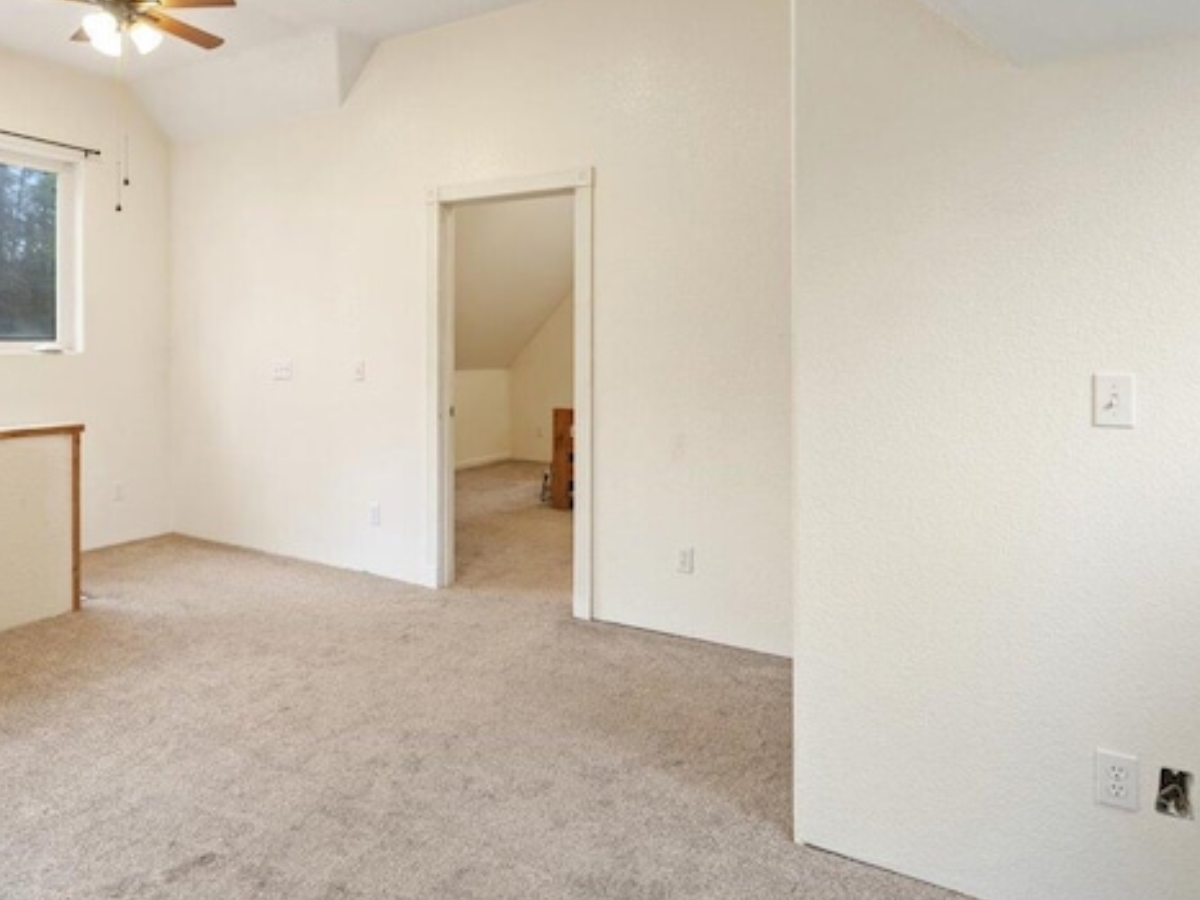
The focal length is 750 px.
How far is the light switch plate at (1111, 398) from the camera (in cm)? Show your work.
Edge pixels: (1113, 373), (1113, 428)
Physical size ≈ 11.6 cm
Size in pixels = 428 - 373 = 55 px
Distance = focal length × physical size / size in pixels = 750 × 11.6 / 55 = 158.2 cm
